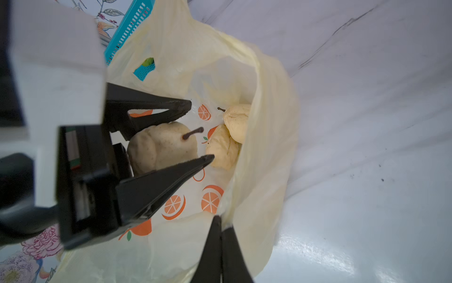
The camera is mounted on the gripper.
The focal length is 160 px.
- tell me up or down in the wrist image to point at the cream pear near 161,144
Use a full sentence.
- The gripper, to aim squarely at the cream pear near 161,144, must move in the image up.
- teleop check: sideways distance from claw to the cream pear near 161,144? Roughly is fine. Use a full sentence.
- With respect to the gripper tips, the lateral displacement of the cream pear near 161,144 is 2 in left.
